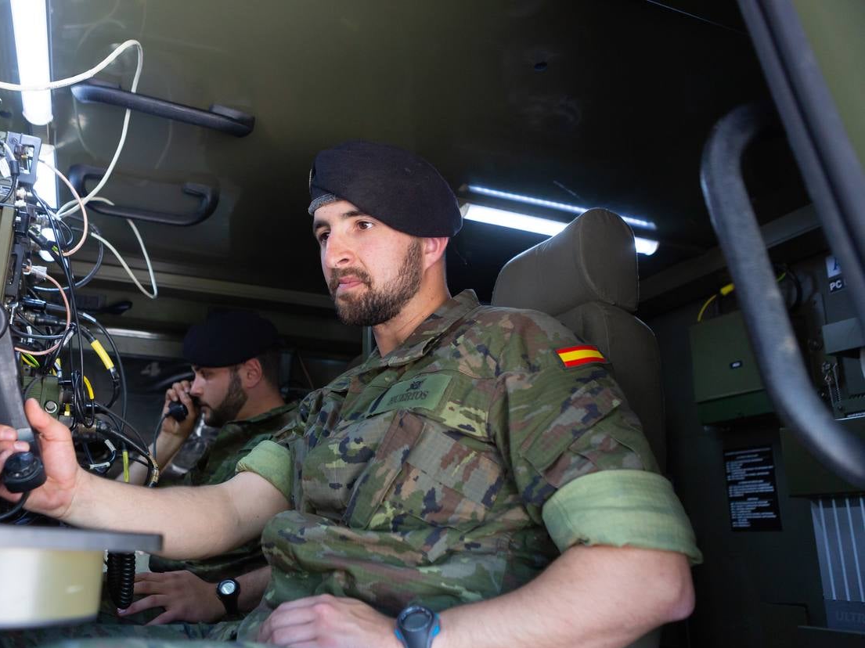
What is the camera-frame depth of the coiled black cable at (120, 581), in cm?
170.0
